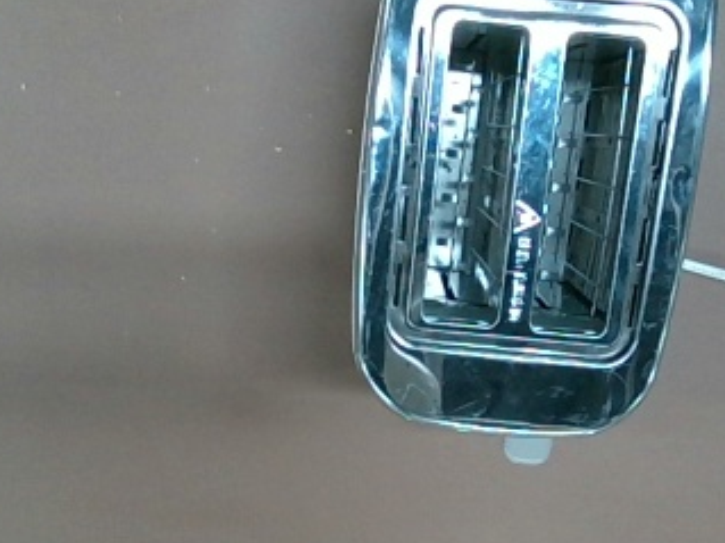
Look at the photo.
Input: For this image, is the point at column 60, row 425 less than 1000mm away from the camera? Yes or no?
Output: yes
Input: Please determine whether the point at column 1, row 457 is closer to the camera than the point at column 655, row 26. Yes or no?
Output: no
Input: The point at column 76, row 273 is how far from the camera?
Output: 605mm
